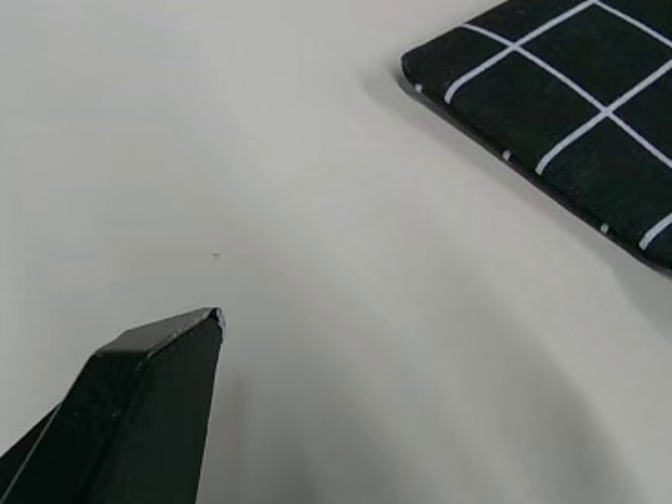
[request] What's the camera's distance to the spot at pixel x=492, y=19?
[reply] 22.7 cm
[request] Give me the depth of the spot at pixel x=11, y=495.
[reply] 6.2 cm
[request] Which is further into the scene, the spot at pixel x=399, y=26 or the spot at pixel x=601, y=246?
[reply] the spot at pixel x=399, y=26
[request] Between the spot at pixel x=667, y=70 and the spot at pixel x=399, y=26, how far is it?
[reply] 8.7 cm
[request] What's the 3D distance the spot at pixel x=381, y=324 to the spot at pixel x=601, y=246?
[reply] 6.7 cm
[request] Which one is less deep in the scene, the spot at pixel x=667, y=70 or the spot at pixel x=381, y=324?
[reply] the spot at pixel x=381, y=324
[request] how far away is the spot at pixel x=430, y=281 from the camera in this shot
[reply] 17.7 cm
